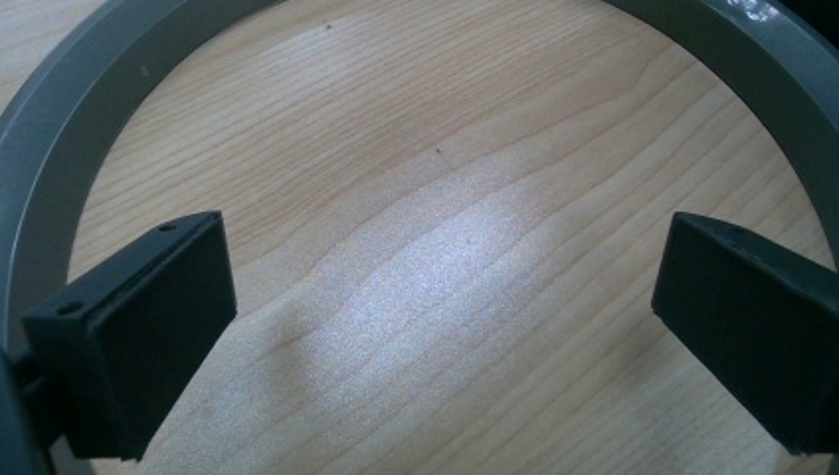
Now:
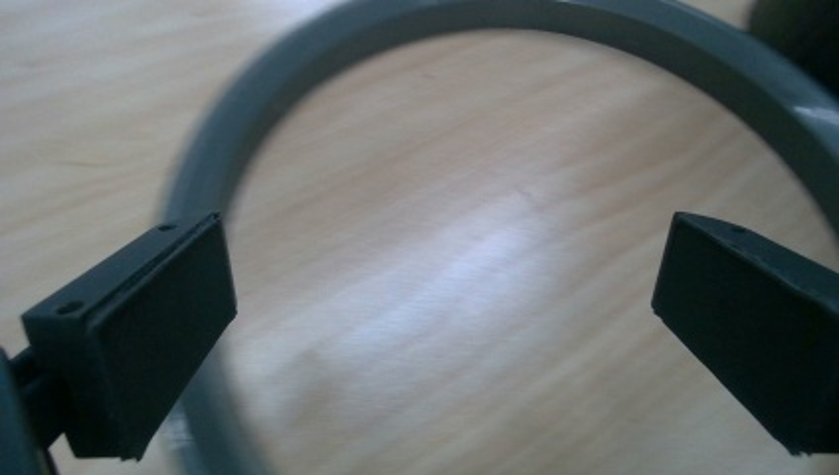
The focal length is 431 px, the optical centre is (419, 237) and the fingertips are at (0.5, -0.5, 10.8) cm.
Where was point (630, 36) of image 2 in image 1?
out of view
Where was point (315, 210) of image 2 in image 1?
[187, 189]
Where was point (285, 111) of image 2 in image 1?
[153, 76]
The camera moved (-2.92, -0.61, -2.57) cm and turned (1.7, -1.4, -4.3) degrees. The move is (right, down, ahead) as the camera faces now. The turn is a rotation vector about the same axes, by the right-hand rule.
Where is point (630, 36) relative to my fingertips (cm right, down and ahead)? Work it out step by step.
Same point in image 1: out of view, so can't triangulate
Estimated depth ≈ 19.7 cm
Right of the camera ≈ 9.8 cm
Down from the camera ≈ -9.3 cm
From the fingertips = (right, down, depth) - fingertips = (9.8, -9.3, 19.7) - (0.5, -0.5, 10.8) = (9.3, -8.8, 8.9) cm
Between the fingers? no
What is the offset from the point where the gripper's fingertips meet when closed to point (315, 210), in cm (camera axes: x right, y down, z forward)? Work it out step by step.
Same point in image 1: (187, 189)
Lens distortion: small
Without the rotation = (187, 189) rotated by (-1.7, 1.4, 4.3) degrees = (205, 186)
Disparity in x = 205 - 315 = -110 px
Pixels from centre = 205 - 419 = -214 px
Depth = (focal length · move right - pixels from centre · move ahead) / disparity = (431 · (-2.92) - (-214) · (-2.57)) / (-110) = (-1258.52 - 549.98) / (-110) = -1808.5 / (-110) = 16.4 cm
Right of the camera = (x - centre x) · depth / focal length = (315 - 419) · 16.4 / 431 = -4.0 cm
Down from the camera = (y - centre y) · depth / focal length = (210 - 237) · 16.4 / 431 = -1.0 cm
From the fingertips = (right, down, depth) - fingertips = (-4.0, -1.0, 16.4) - (0.5, -0.5, 10.8) = (-4.5, -0.5, 5.6) cm
Between the fingers? no
